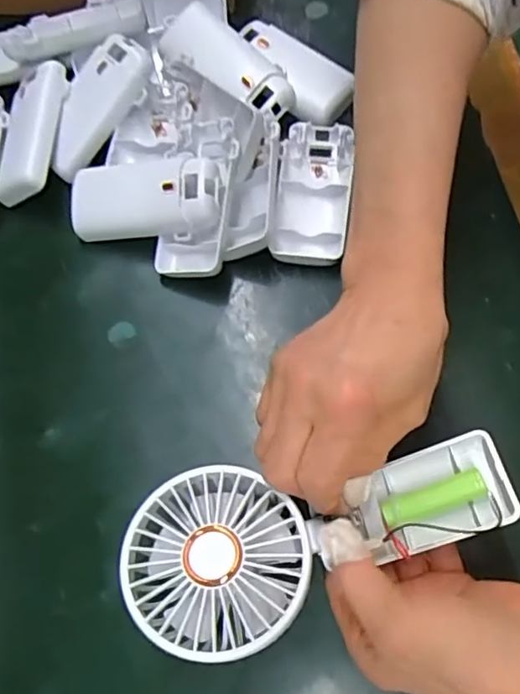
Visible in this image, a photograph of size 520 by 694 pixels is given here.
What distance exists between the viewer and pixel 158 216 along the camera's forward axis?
0.353m

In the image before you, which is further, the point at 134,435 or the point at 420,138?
the point at 134,435

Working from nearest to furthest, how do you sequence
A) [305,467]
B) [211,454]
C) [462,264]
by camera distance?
[305,467] → [211,454] → [462,264]

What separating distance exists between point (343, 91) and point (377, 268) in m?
0.190

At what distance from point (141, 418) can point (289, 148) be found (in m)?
0.195

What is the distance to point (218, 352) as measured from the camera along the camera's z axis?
34.1 centimetres

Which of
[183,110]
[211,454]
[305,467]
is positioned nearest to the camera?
[305,467]

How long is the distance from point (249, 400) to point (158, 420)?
53 mm

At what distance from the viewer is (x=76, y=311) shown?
1.185ft

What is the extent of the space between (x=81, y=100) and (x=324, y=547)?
1.060ft

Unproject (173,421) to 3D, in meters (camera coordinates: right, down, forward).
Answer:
(-0.049, 0.044, 0.325)

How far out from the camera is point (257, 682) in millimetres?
265

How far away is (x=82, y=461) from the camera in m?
0.318

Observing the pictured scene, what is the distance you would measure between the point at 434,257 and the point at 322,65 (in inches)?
8.38

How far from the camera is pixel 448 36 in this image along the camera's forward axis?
0.262 metres

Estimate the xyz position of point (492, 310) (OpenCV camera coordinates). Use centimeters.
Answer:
(13.8, -2.1, 33.6)

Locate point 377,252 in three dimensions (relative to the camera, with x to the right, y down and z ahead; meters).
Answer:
(0.053, -0.042, 0.263)

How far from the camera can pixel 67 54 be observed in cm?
41.5

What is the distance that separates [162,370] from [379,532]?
0.511 ft

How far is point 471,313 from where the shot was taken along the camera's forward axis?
0.335 m

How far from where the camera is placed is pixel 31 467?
318mm

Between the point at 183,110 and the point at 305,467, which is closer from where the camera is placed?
the point at 305,467

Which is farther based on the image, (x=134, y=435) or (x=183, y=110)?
(x=183, y=110)
